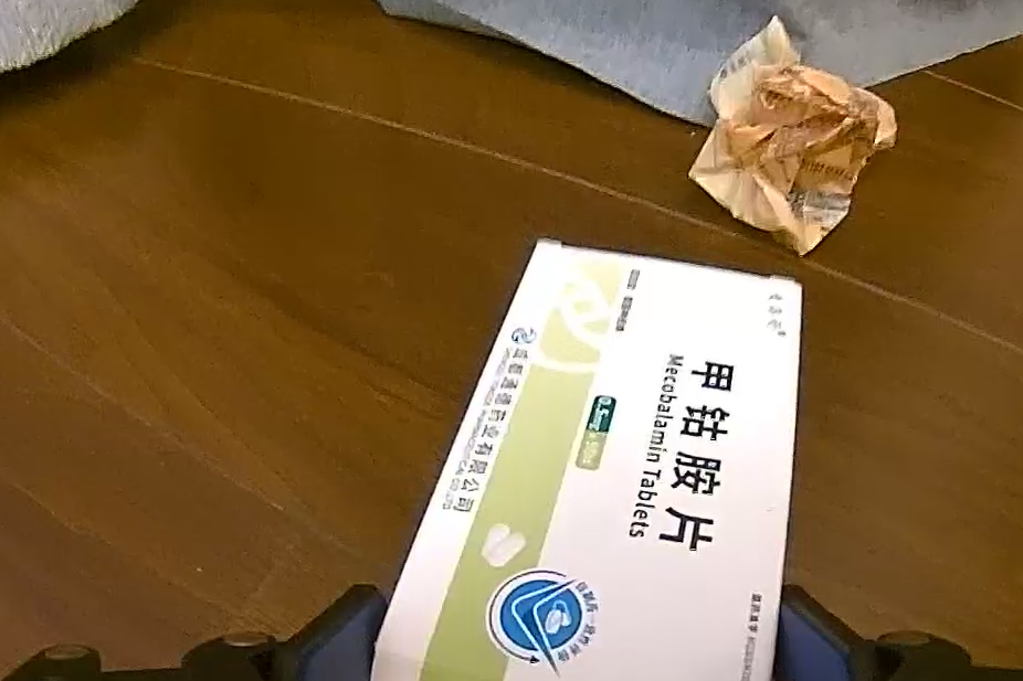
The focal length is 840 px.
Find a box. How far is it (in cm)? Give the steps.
Position in the image: (602, 515)
Edge pixels: (426, 509), (782, 568)
Size in the image = √((782 - 426)² + (568 - 509)²) = 361 px
Actual size ≈ 6.6 cm
Distance = focal length × actual size / size in the image = 840 × 6.6 / 361 = 15.4 cm
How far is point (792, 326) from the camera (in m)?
0.18
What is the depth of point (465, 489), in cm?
15.7
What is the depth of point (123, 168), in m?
0.29
